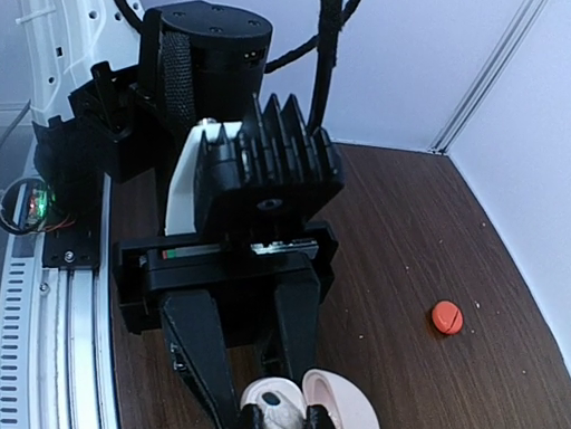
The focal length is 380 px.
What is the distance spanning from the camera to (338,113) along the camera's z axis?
0.72m

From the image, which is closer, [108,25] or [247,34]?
[247,34]

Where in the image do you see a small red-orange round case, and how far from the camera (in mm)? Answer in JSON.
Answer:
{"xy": [447, 317], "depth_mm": 484}

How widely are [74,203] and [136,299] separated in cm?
30.4

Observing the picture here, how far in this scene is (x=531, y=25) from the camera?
59.9 centimetres

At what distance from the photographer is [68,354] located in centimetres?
31.6

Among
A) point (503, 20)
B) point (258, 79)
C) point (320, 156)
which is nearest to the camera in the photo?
point (320, 156)

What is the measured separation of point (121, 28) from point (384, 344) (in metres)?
0.43

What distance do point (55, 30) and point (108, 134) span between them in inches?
5.60

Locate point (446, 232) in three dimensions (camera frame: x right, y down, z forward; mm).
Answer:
(287, 32, 632)

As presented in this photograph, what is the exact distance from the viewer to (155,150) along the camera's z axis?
0.775 feet

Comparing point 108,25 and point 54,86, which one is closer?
point 108,25

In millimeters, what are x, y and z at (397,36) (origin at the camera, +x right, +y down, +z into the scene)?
(202, -320, 610)

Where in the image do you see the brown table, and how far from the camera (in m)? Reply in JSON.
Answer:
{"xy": [451, 425], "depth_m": 0.395}

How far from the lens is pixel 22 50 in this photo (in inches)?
17.12

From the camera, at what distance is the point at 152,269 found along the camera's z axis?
14.2 centimetres

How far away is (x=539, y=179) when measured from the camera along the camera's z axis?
0.62 metres

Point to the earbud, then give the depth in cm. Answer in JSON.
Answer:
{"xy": [281, 416], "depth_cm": 8.7}

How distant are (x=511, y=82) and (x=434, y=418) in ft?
2.18

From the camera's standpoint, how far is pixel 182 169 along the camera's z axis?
125mm
